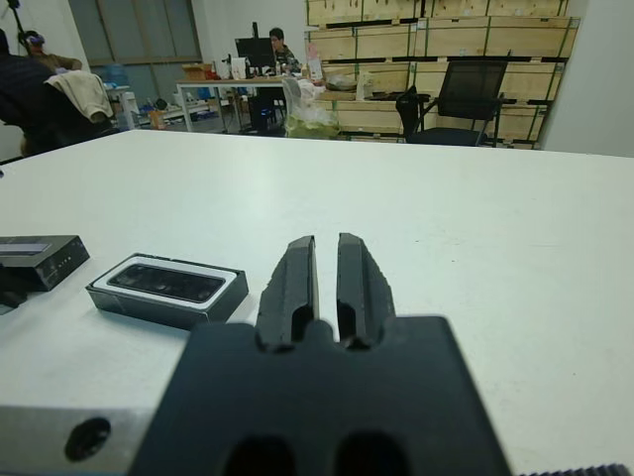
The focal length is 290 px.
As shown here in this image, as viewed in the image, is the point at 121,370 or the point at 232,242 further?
the point at 232,242

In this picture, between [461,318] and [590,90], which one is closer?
[461,318]

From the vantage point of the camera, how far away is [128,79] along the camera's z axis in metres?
3.852

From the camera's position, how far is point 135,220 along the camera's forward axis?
0.359m

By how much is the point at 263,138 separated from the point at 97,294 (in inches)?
23.82

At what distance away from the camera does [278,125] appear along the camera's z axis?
394.0cm

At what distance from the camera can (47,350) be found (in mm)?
193

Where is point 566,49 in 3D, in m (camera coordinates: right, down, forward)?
(1.727, -1.485, 2.058)

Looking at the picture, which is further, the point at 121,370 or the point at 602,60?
the point at 602,60

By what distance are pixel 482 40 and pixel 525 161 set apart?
244.9 cm

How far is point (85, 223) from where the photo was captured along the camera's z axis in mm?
357

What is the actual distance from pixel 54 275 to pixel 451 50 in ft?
9.718

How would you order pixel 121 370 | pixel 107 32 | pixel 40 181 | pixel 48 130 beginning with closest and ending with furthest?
pixel 121 370, pixel 40 181, pixel 48 130, pixel 107 32

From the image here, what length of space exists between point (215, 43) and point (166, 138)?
474.5 cm

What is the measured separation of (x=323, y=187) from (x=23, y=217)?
0.404 m

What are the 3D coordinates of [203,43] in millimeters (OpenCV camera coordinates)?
(-1939, -3305, 4562)

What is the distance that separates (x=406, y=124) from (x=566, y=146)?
1.240 meters

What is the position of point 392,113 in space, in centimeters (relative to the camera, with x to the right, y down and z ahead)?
(56.6, -122.0, 254.6)

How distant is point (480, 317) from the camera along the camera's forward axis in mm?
209

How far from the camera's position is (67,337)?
203mm

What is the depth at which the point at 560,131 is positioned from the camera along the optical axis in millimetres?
2216

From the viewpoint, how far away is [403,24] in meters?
2.483

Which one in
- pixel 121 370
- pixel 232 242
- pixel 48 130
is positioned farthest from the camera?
pixel 48 130
